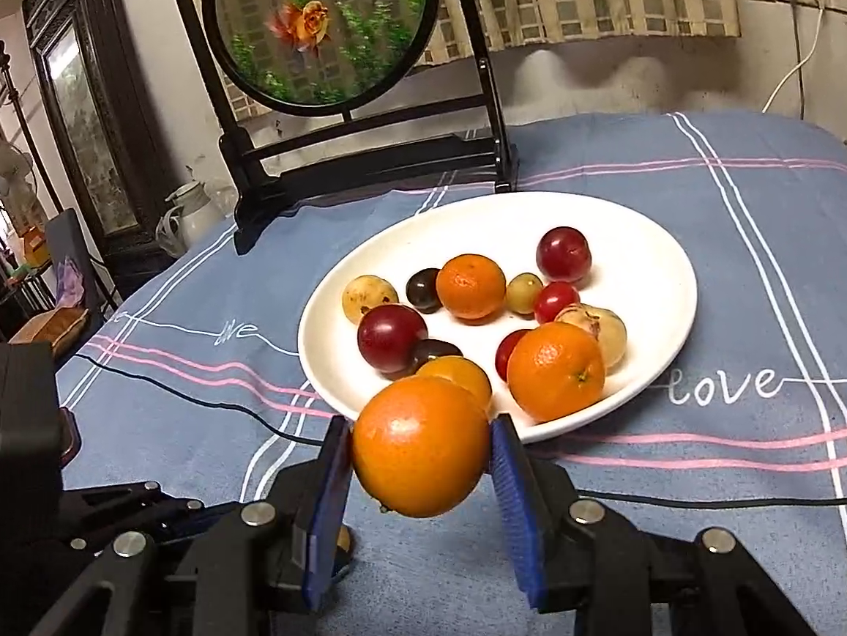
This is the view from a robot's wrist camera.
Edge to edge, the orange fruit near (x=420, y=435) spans 3 centimeters.
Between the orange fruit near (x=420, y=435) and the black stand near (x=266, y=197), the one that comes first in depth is the orange fruit.
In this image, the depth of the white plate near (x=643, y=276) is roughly 27 centimeters.
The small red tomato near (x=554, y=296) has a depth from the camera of 25 centimeters.
